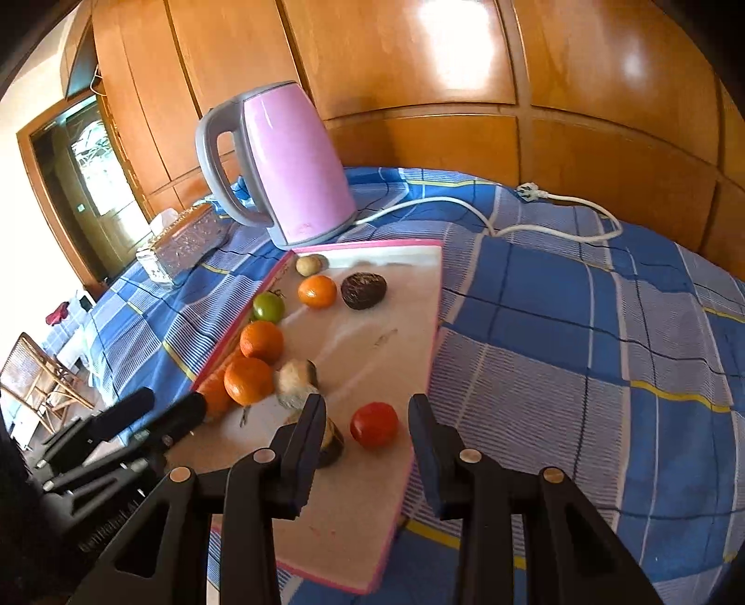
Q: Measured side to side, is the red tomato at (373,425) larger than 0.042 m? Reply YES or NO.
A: NO
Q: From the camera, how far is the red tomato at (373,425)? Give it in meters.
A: About 0.166 m
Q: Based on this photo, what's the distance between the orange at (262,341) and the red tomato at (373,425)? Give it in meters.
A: About 0.120 m
